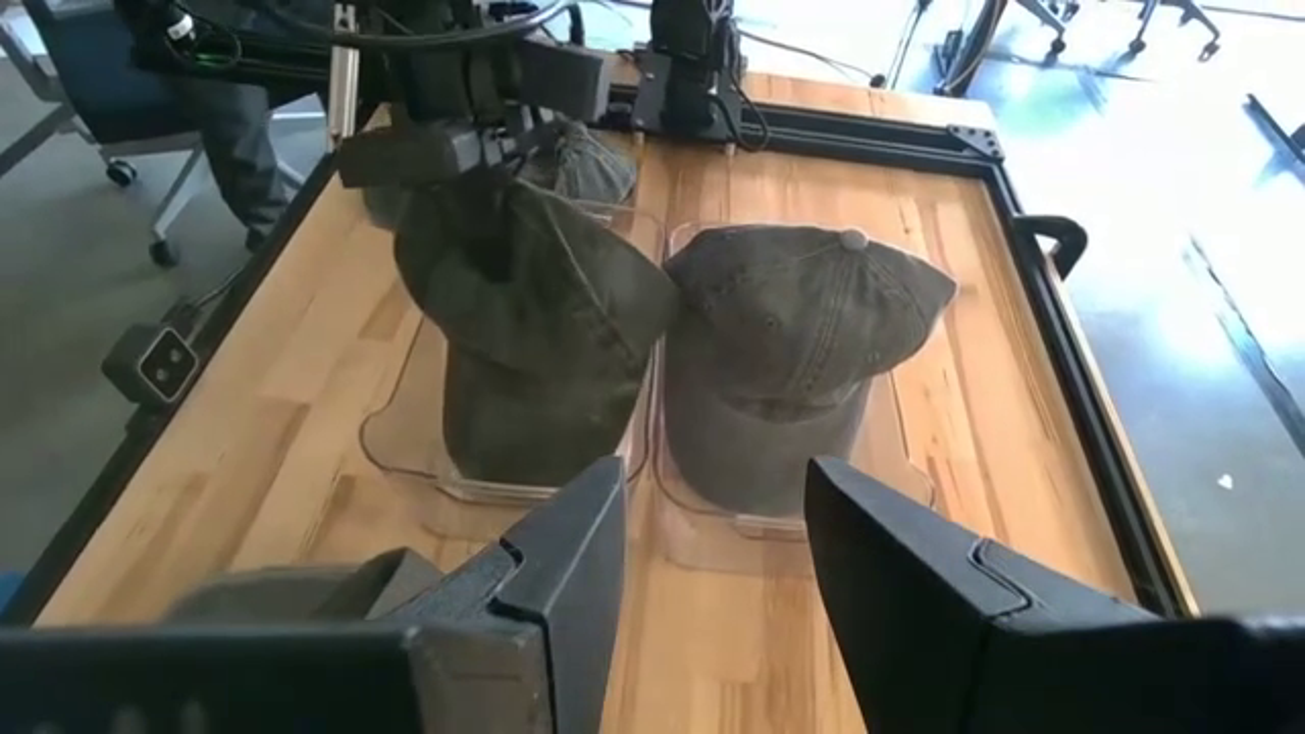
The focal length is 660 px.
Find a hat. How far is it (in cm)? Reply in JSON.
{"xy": [812, 304], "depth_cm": 40.0}
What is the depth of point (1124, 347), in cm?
204.3
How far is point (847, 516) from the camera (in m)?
0.086
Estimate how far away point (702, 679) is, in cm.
41.5
